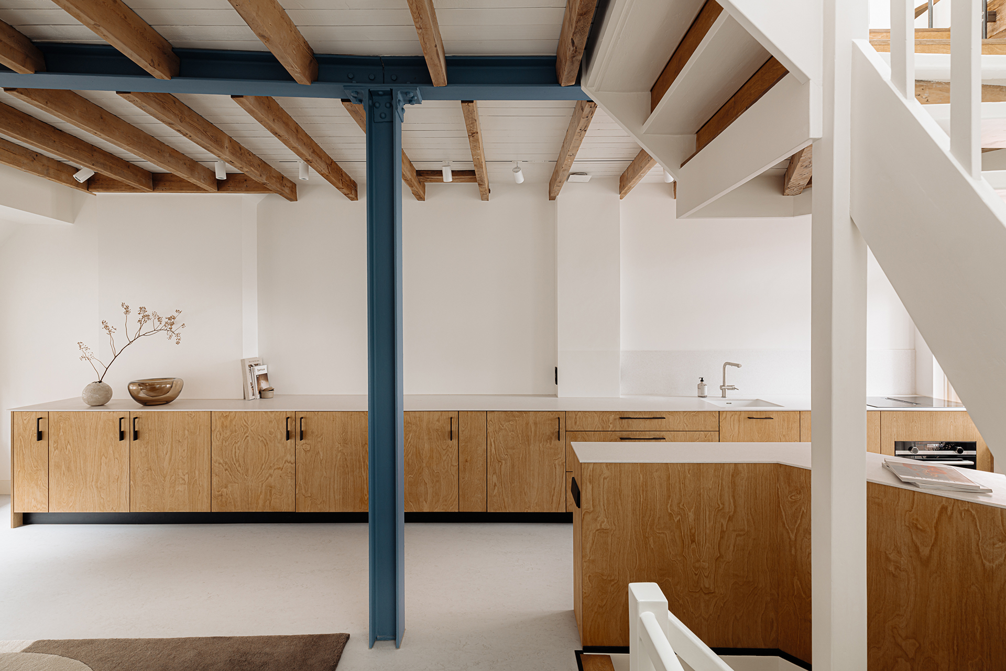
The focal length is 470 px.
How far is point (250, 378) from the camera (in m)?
4.116
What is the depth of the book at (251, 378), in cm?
413.5
